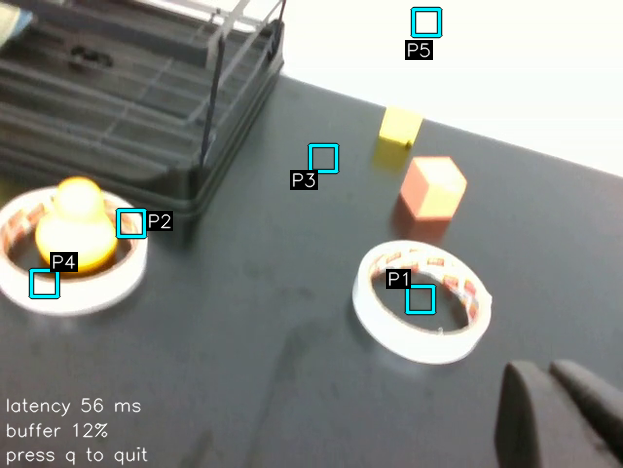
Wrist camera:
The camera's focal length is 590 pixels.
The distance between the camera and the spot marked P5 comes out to 58.3 centimeters.
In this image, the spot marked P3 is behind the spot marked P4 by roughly 18.5 centimeters.
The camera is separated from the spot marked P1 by 42.1 centimeters.
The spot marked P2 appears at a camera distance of 39.0 centimeters.
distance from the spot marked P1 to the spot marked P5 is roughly 30.6 centimeters
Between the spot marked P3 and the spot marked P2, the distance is 19.7 centimeters.
